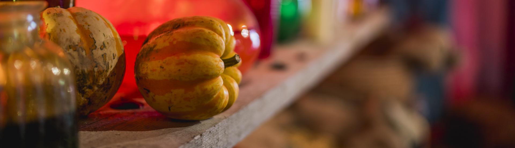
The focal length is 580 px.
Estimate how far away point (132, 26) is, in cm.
60.5
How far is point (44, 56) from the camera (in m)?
0.425
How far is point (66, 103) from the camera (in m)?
0.440
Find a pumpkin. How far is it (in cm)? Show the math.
Position in the image: (87, 52)
Edges: (64, 9), (110, 99)
Span in pixels = sqrt((110 - 64)^2 + (99 - 9)^2) = 101 px
Physical span ≈ 9.0 cm
Depth = focal length * physical span / span in pixels = 580 * 9.0 / 101 = 51.7 cm
